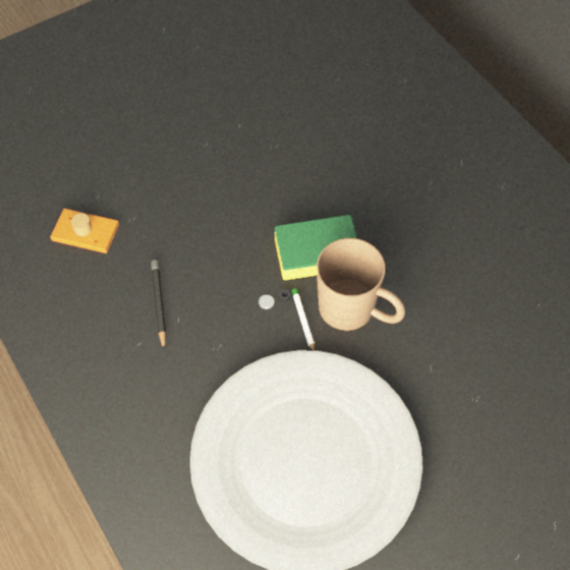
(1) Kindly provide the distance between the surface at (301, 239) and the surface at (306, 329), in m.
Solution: approx. 0.119 m
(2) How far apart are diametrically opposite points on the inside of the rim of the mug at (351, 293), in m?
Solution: approx. 0.077 m
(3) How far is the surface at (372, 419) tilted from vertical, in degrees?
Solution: approx. 73 degrees
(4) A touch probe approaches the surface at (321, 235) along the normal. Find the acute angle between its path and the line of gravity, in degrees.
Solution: approx. 0 degrees
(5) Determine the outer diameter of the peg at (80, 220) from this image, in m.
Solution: approx. 0.023 m
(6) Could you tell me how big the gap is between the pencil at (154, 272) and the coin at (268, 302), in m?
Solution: approx. 0.120 m
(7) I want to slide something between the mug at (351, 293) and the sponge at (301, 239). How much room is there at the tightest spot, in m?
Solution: approx. 0.014 m
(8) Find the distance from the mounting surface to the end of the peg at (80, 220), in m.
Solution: approx. 0.019 m
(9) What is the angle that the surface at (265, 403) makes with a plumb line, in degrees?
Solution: approx. 73 degrees
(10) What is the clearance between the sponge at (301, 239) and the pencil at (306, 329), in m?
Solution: approx. 0.017 m
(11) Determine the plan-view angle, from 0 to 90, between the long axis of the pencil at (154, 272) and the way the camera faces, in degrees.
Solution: approx. 9 degrees
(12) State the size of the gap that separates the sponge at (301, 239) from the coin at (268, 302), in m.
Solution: approx. 0.030 m
